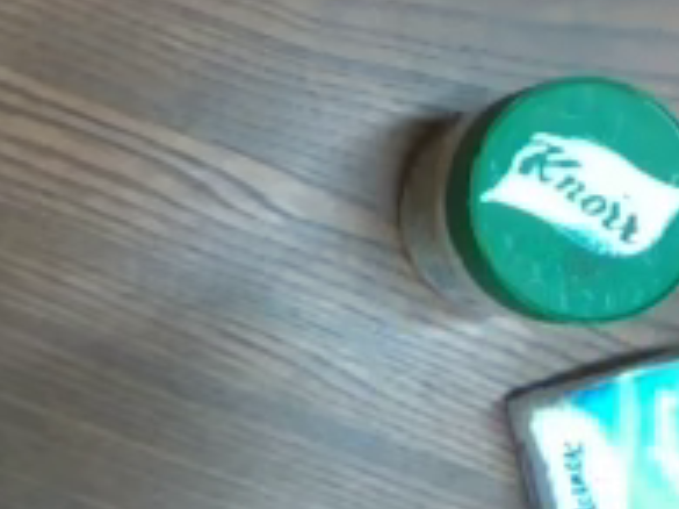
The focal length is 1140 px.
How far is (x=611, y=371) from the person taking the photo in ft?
1.193

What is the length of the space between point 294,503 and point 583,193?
0.474 ft

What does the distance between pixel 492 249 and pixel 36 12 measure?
17.1cm

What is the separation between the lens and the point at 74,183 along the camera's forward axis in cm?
36.2

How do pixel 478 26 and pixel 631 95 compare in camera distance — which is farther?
pixel 478 26

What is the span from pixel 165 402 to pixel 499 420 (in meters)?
0.111

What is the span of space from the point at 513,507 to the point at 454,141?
5.27 inches

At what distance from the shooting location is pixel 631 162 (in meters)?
0.301

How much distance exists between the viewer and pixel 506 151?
29.5cm

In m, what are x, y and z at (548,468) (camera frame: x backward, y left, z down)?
(-0.358, -0.063, 0.065)

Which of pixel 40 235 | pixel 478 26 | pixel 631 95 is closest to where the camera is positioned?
pixel 631 95

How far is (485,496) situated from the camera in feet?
1.255

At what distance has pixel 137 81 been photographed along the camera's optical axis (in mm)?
366

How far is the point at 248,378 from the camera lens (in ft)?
1.216

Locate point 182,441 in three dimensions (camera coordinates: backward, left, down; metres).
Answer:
(-0.367, 0.051, 0.060)

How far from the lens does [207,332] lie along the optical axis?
0.369m

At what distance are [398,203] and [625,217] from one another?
9.5 centimetres

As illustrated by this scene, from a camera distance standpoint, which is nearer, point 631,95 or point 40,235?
point 631,95

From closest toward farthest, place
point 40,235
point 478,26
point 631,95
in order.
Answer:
point 631,95
point 40,235
point 478,26

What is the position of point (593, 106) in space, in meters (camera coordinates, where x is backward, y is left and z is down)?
(-0.300, -0.066, -0.039)

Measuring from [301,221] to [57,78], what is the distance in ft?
0.303

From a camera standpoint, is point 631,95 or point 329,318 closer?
point 631,95

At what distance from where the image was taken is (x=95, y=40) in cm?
36.4
